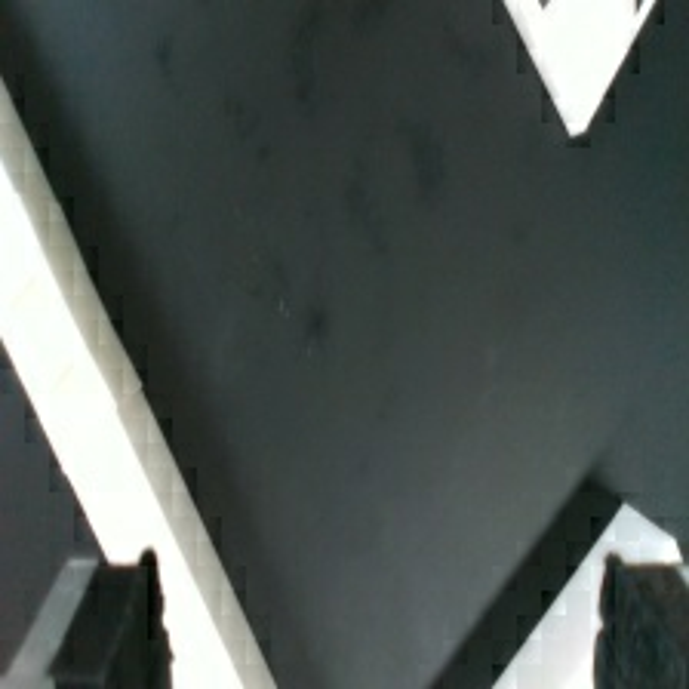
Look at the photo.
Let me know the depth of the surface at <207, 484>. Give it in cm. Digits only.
19.8
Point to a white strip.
<93, 370>
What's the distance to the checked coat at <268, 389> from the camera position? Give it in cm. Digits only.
Not in this picture
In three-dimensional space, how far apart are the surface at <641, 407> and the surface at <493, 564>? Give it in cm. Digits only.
7.9
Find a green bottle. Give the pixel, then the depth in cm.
Green bottle not visible
